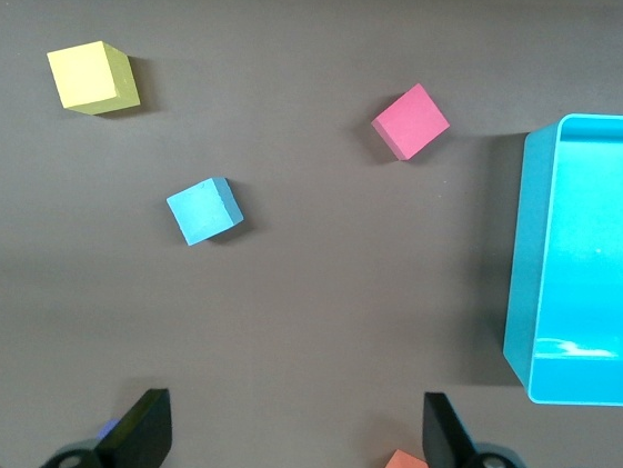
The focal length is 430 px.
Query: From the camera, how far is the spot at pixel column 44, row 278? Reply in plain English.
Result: The scene depth at the spot at pixel column 44, row 278 is 58.7 centimeters.
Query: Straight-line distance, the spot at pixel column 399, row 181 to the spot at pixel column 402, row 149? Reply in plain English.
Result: Going straight from the spot at pixel column 399, row 181 to the spot at pixel column 402, row 149 covers 7.0 centimeters.
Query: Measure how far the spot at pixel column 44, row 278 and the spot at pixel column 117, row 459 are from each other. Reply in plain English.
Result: A string stretched from the spot at pixel column 44, row 278 to the spot at pixel column 117, row 459 would measure 56.3 centimeters.
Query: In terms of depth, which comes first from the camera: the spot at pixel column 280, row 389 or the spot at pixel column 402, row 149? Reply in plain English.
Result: Of the spot at pixel column 280, row 389 and the spot at pixel column 402, row 149, the lower depth value goes to the spot at pixel column 402, row 149.
